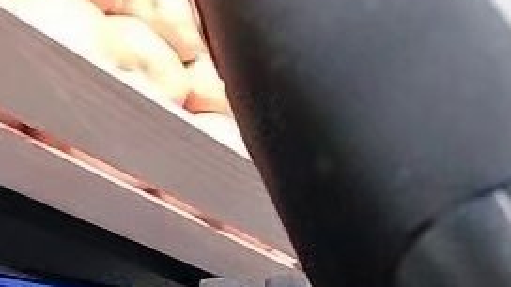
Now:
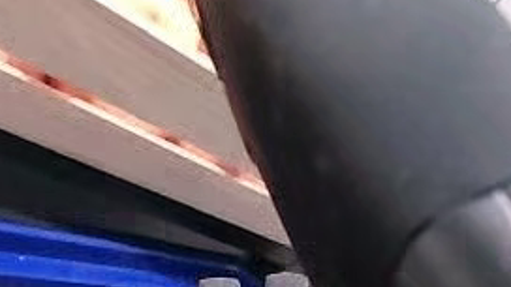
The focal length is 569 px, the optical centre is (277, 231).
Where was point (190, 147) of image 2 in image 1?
[170, 199]
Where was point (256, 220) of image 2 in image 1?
[239, 271]
